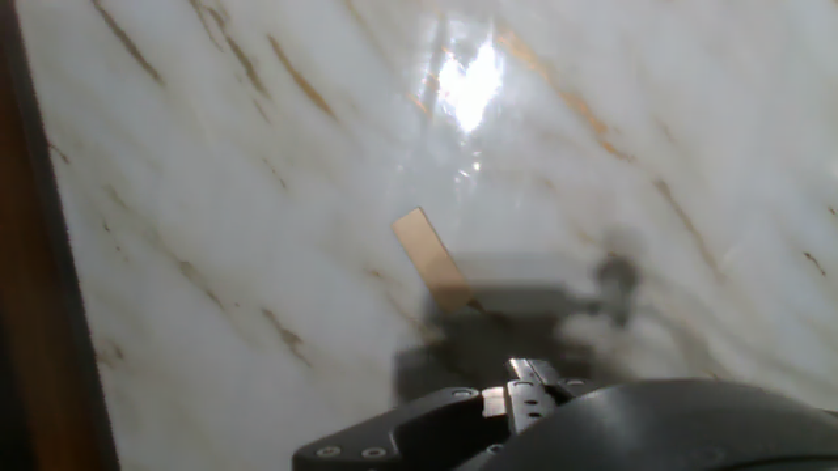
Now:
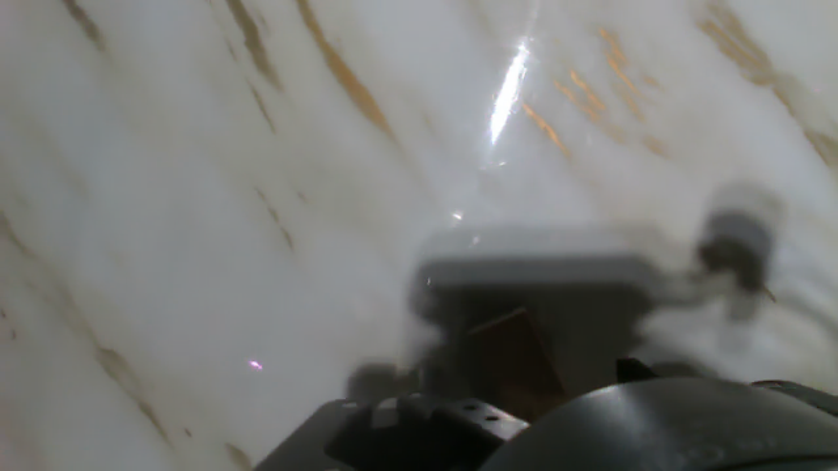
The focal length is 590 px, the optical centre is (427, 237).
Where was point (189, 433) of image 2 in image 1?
[238, 305]
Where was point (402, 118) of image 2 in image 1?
[341, 108]
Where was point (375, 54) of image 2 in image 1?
[321, 73]
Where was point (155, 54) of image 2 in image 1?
[194, 85]
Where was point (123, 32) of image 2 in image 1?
[174, 74]
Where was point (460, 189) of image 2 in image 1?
[378, 144]
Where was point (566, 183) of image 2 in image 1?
[436, 135]
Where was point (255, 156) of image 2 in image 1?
[259, 138]
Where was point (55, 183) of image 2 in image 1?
[142, 167]
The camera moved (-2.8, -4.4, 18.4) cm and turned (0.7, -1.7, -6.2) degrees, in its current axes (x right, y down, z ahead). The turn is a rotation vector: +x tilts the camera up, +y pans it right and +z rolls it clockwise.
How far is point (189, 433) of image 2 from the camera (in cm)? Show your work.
Same point in image 1: (238, 305)
Lens distortion: small
With the camera's turn undone = (238, 305) rotated by (-0.7, 1.7, 6.2) degrees = (250, 292)
Disparity in y = 292 − 433 = -141 px
Pixels from centre = 292 − 237 = 55 px
Depth = (focal length × move down − pixels from centre × move ahead) / disparity = (590 × (-4.4) − 55 × 18.4) / (-141) = (-2596 − 1012) / (-141) = -3608 / (-141) = 25.6 cm
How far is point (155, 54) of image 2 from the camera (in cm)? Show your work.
Same point in image 1: (194, 85)
Lens distortion: small
With the camera's turn undone = (194, 85) rotated by (-0.7, 1.7, 6.2) degrees = (232, 71)
Disparity in x = 232 − 155 = 77 px
Pixels from centre = 232 − 427 = -195 px
Depth = (focal length × move right − pixels from centre × move ahead) / disparity = (590 × (-2.8) − (-195) × 18.4) / 77 = (-1652 − (-3588)) / 77 = 1936 / 77 = 25.1 cm
